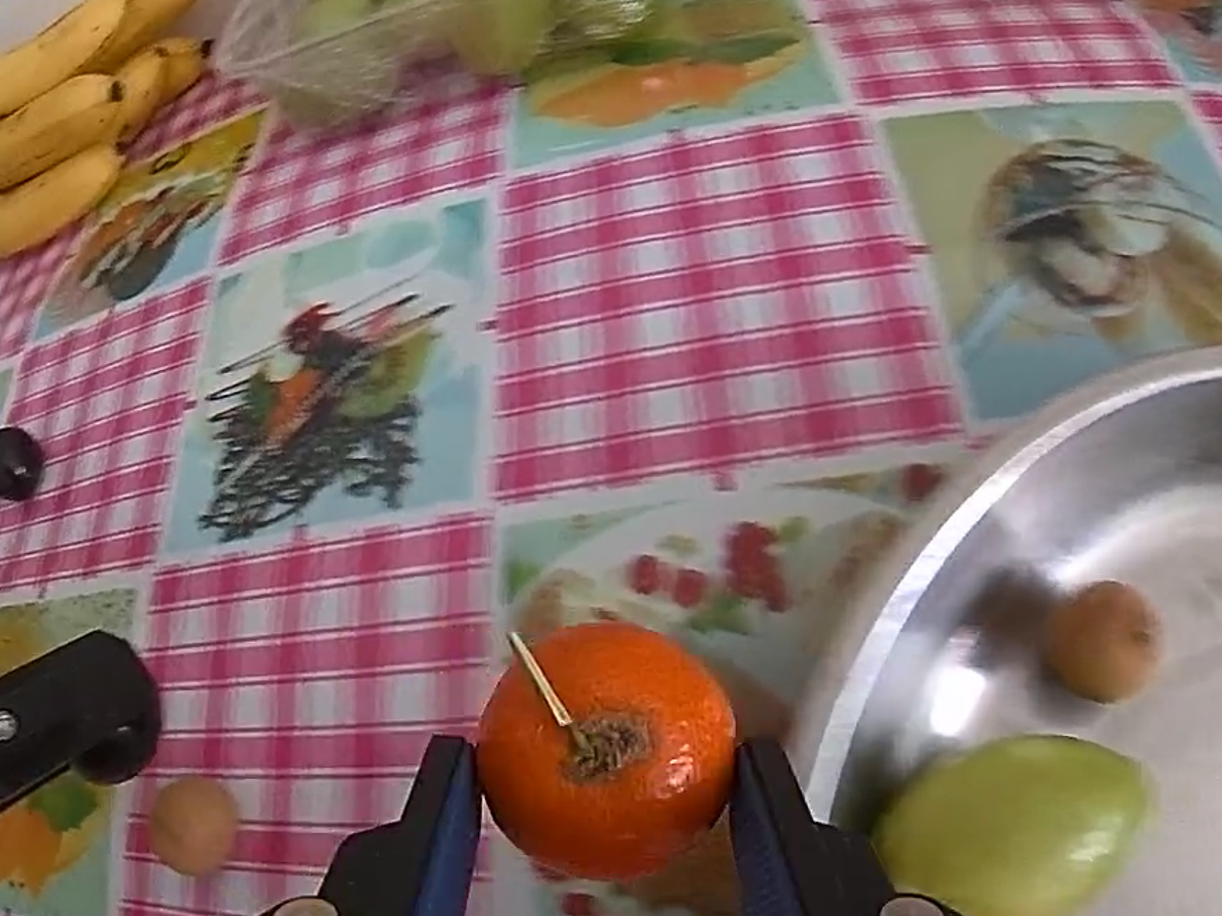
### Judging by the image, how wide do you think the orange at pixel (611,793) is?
Approx. 3.6 centimeters.

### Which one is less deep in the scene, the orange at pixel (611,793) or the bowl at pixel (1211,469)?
The orange.

